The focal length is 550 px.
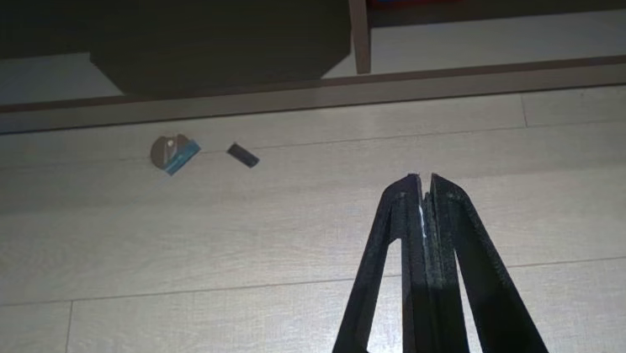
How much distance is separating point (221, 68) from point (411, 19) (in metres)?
0.265

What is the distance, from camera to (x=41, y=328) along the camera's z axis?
72.4 cm

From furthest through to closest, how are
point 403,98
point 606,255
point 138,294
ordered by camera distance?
point 403,98 → point 138,294 → point 606,255

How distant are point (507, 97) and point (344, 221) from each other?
0.972 feet

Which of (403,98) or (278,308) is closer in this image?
(278,308)

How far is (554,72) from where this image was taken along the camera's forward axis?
2.356 ft

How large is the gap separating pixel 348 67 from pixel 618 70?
367 millimetres

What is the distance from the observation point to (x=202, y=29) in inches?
31.00

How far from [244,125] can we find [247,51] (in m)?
0.103

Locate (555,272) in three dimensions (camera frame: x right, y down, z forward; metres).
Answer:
(0.308, 0.121, 0.658)

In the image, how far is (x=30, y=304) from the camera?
74.0 cm

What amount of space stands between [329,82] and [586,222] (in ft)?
1.265

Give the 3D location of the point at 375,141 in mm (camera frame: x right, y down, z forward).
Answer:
(89, -49, 767)

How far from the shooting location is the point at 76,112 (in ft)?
2.595

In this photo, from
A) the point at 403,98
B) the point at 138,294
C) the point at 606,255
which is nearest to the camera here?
the point at 606,255

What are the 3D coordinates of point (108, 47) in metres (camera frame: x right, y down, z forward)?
(-0.275, -0.174, 0.797)

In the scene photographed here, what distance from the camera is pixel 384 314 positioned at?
660 millimetres

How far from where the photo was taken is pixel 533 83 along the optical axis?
2.440 ft

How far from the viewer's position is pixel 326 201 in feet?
2.430

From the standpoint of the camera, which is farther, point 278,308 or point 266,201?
point 266,201

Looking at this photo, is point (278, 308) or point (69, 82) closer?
point (278, 308)

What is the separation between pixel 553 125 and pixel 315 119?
1.098ft

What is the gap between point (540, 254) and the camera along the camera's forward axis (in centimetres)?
67.1
